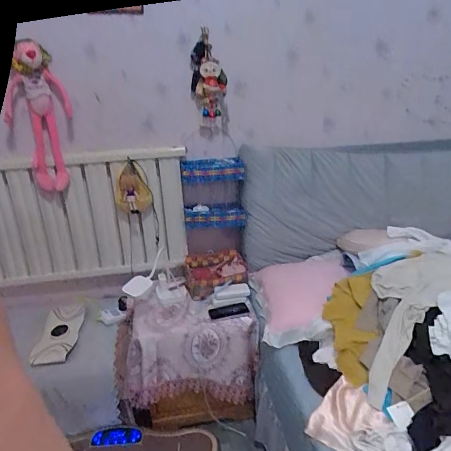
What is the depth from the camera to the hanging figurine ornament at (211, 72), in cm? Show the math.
Opposite edges: (206, 27), (206, 117)
Real span parallel to the image plane ≈ 27.3 cm
Span in pixels = 117 - 27 = 90 px
Focal length ≈ 400 px
Depth = focal length * real span / span in pixels = 400 * 27.3 / 90 = 121.3 cm
